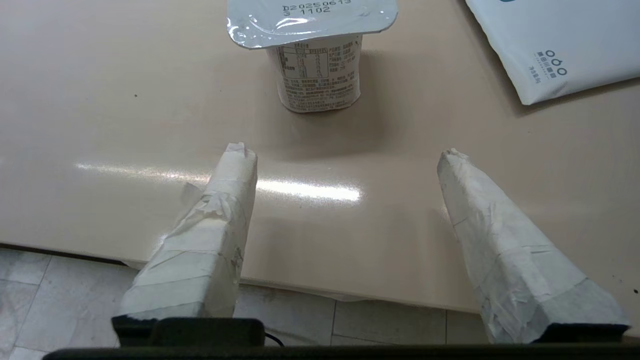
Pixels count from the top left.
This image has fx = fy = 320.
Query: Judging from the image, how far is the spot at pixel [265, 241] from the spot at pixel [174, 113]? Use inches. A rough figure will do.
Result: 4 in
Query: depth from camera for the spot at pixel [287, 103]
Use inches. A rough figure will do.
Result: 7 in
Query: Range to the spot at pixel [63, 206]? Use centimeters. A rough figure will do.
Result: 18 cm
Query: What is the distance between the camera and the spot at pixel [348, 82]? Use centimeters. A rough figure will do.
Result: 16 cm
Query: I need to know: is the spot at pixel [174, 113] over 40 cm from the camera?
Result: no
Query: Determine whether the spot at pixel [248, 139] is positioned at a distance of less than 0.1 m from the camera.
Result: no
